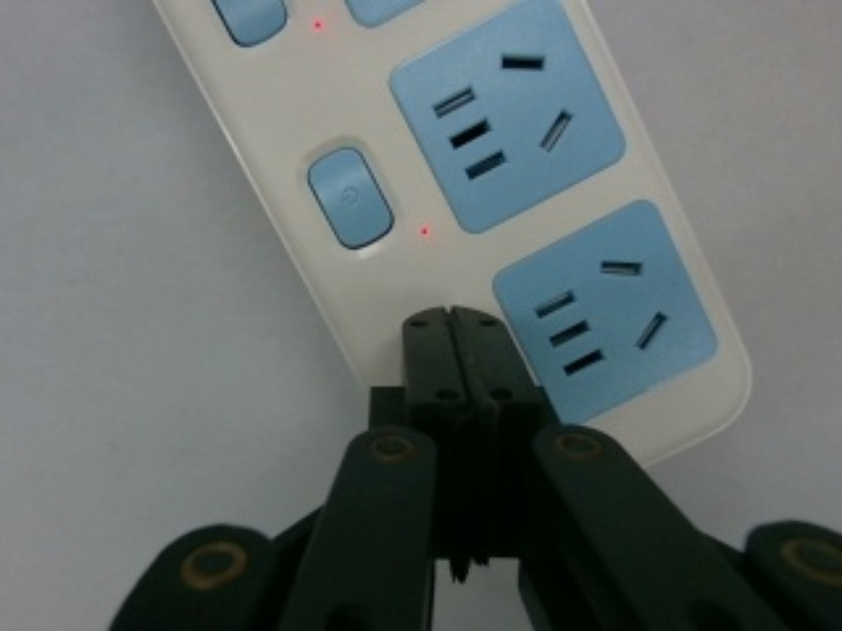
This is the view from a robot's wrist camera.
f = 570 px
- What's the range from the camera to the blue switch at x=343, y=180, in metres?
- 0.108 metres
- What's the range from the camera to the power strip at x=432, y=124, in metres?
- 0.106 metres
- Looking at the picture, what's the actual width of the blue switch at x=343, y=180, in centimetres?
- 1.1 centimetres
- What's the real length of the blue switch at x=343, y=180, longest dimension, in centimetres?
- 1.8 centimetres
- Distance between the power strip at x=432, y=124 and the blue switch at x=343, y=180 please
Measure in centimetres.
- 2.0 centimetres
